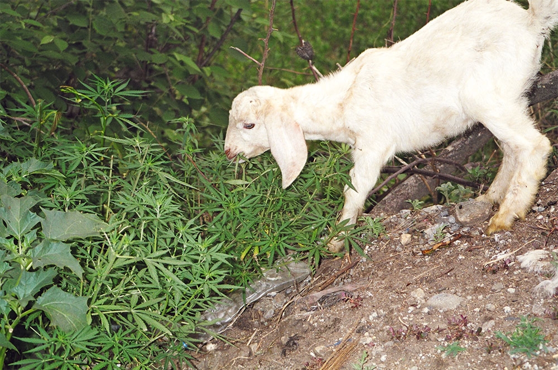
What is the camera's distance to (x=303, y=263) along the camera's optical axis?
3178mm

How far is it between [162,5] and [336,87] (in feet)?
5.24

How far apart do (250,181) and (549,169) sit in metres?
1.71

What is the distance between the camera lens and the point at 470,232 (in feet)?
9.95

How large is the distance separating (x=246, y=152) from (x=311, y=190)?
40 cm

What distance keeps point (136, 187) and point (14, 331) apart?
82 centimetres

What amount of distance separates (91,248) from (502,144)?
217 centimetres

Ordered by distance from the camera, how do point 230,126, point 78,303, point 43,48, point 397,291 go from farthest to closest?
point 43,48
point 230,126
point 397,291
point 78,303

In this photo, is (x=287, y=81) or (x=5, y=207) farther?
(x=287, y=81)

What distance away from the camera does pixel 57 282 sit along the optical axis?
2572 mm

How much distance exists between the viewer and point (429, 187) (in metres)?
3.81

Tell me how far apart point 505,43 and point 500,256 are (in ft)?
3.23

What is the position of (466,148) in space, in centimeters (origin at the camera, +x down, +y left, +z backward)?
(-22, -116, -381)

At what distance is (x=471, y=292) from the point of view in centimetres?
260

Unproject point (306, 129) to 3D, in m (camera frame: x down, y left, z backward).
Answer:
(-0.29, -0.14, -3.22)

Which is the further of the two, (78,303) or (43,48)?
(43,48)

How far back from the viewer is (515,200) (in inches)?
115

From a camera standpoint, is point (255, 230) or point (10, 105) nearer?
point (255, 230)

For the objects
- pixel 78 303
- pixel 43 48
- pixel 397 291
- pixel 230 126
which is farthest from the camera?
pixel 43 48

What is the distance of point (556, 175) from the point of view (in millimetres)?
3275

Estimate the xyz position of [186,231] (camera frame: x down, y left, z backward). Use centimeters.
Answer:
(20, 39, -262)

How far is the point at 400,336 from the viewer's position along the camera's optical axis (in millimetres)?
2480

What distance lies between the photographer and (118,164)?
3.34m
